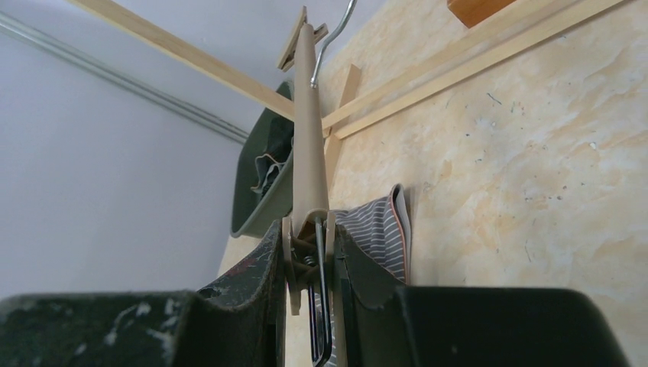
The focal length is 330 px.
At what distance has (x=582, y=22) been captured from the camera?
0.256 metres

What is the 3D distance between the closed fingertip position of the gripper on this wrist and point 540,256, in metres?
0.163

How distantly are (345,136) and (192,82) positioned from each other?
57.4 cm

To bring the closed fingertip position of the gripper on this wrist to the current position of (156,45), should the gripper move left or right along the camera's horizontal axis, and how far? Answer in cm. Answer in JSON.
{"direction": "left", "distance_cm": 20.4}

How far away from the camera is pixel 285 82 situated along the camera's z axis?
74.4 centimetres

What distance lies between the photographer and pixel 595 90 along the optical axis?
0.744 feet

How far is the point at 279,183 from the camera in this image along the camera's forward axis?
0.526 metres

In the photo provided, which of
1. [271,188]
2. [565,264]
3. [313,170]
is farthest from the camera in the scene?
[271,188]

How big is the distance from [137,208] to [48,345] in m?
0.896

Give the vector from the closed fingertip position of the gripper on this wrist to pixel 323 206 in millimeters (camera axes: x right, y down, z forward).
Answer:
(4, -12, -12)

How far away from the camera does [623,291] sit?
0.174 meters

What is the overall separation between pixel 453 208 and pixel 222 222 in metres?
0.753

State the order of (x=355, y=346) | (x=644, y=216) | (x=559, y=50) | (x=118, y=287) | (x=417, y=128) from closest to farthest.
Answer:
(x=355, y=346)
(x=644, y=216)
(x=559, y=50)
(x=417, y=128)
(x=118, y=287)

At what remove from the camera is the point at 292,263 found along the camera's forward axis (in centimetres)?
12.4

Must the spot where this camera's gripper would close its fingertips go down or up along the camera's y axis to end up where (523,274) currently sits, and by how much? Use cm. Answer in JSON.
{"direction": "down", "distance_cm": 3.9}

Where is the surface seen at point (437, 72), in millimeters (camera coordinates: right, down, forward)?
(129, -129, 375)

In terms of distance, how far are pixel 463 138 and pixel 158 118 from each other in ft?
2.817

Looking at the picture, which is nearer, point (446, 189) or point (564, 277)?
point (564, 277)

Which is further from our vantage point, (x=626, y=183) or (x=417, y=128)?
(x=417, y=128)

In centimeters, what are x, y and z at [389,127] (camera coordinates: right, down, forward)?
(8.4, -7.6, 42.9)

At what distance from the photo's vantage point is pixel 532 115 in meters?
0.261

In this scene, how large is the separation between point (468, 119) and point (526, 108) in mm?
57

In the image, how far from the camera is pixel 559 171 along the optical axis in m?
0.226

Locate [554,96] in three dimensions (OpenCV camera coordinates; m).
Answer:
(0.177, -0.068, 0.251)

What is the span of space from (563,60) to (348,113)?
0.817ft

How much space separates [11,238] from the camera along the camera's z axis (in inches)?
26.05

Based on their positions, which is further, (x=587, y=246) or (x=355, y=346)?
(x=587, y=246)
